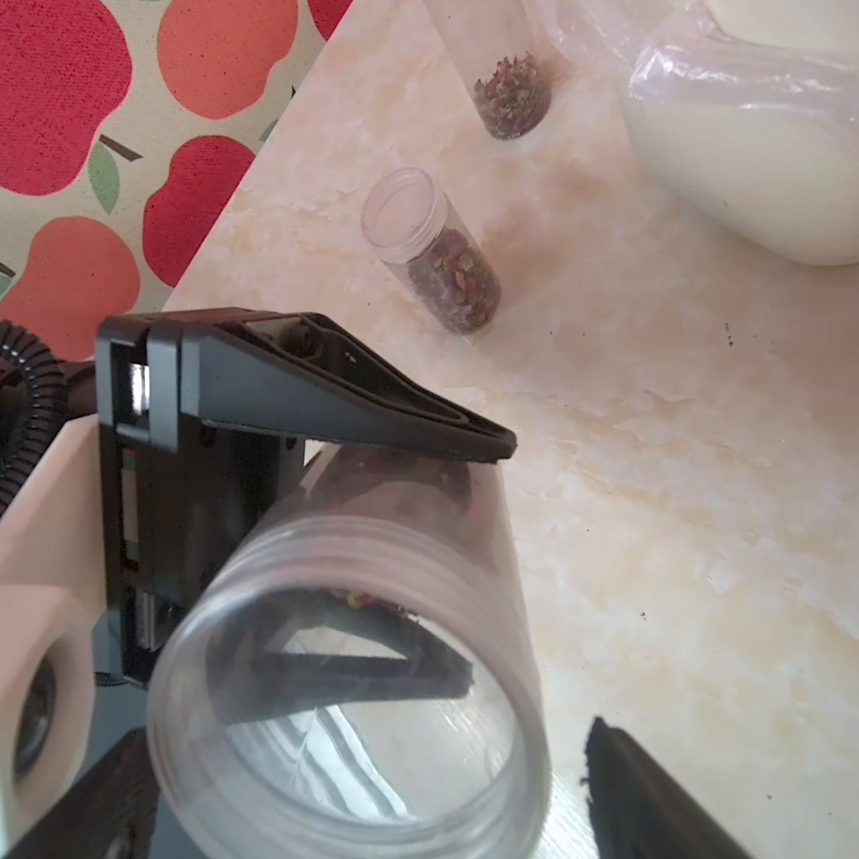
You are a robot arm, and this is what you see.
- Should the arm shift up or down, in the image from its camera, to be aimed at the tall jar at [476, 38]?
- Up.
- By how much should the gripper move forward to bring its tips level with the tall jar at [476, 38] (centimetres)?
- Approx. 39.0cm.
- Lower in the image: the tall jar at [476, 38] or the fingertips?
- The fingertips.
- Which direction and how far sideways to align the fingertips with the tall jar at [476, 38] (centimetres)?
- 6.9cm right.
